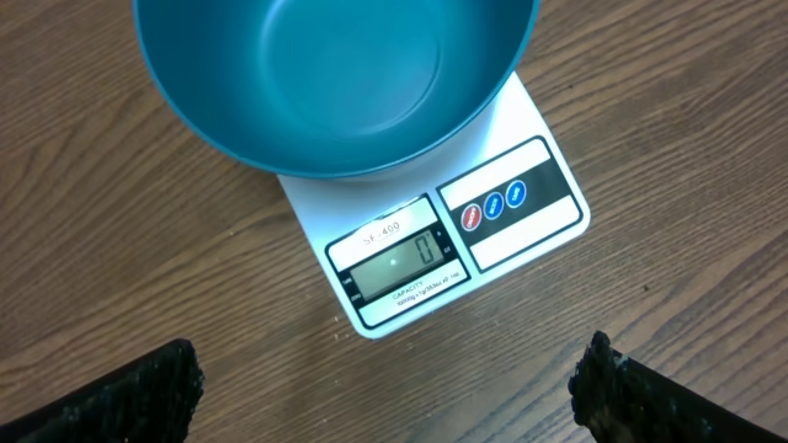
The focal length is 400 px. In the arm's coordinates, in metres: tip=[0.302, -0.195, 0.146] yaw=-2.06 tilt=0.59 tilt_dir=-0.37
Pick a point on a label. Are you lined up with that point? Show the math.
Label: pixel (383, 231)
Going straight down, the gripper lands at: (411, 310)
Gap right in the image ~ -0.016 m
Gap up in the image ~ 0.045 m
Image right, in the arm's axes = (cos(yaw), sin(yaw)) = (cos(-2.06), sin(-2.06)) = (-0.470, -0.883)
Image up, in the arm's axes = (-sin(yaw), cos(yaw)) = (0.883, -0.470)
Move = gap right * image right + gap up * image up = -0.016 * (-0.470, -0.883) + 0.045 * (0.883, -0.470) = (0.047, -0.007) m
Goal = tip + move = (0.302, -0.195) + (0.047, -0.007) = (0.349, -0.202) m
Distance to move = sqrt(0.047**2 + (-0.007)**2) = 0.048 m
Lined up (within 0.02 m)? 0.048 >= 0.02, so no
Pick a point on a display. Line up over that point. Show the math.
Display: pixel (397, 266)
Going straight down, the gripper lands at: (411, 310)
Gap right in the image ~ -0.009 m
Gap up in the image ~ 0.025 m
Image right, in the arm's axes = (cos(yaw), sin(yaw)) = (cos(-2.06), sin(-2.06)) = (-0.470, -0.883)
Image up, in the arm's axes = (-sin(yaw), cos(yaw)) = (0.883, -0.470)
Move = gap right * image right + gap up * image up = -0.009 * (-0.470, -0.883) + 0.025 * (0.883, -0.470) = (0.026, -0.004) m
Goal = tip + move = (0.302, -0.195) + (0.026, -0.004) = (0.328, -0.199) m
Distance to move = sqrt(0.026**2 + (-0.004)**2) = 0.026 m
Lined up already (within 0.02 m)? 0.026 >= 0.02, so no
